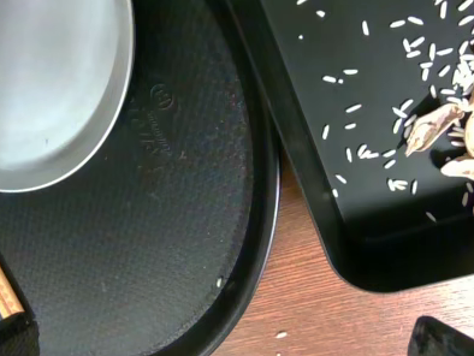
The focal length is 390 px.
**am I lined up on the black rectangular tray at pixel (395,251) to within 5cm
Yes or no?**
No.

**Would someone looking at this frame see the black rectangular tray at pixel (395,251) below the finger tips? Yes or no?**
No.

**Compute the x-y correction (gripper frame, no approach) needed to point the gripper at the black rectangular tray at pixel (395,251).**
9.1cm right, 4.4cm down.

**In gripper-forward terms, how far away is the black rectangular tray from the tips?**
10.3cm.

